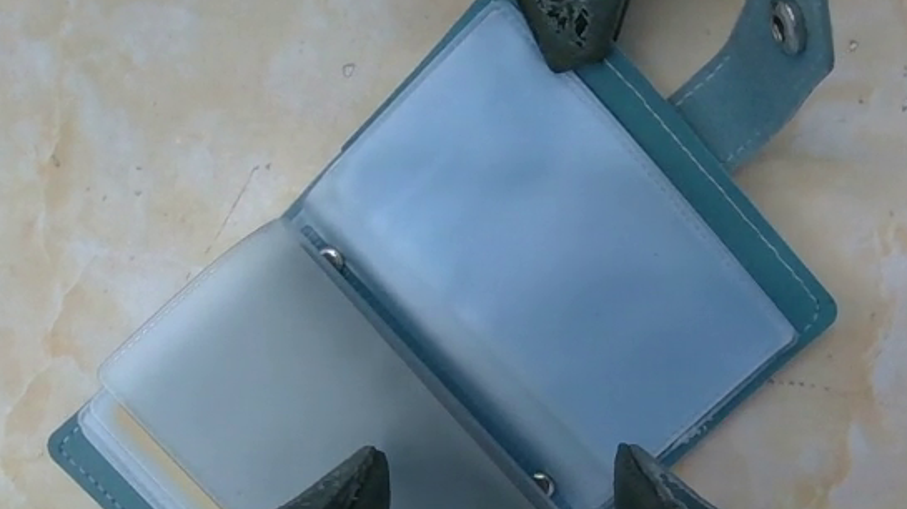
What distance lies between the teal card holder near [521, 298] and the tips of the gripper? -> 35 mm.
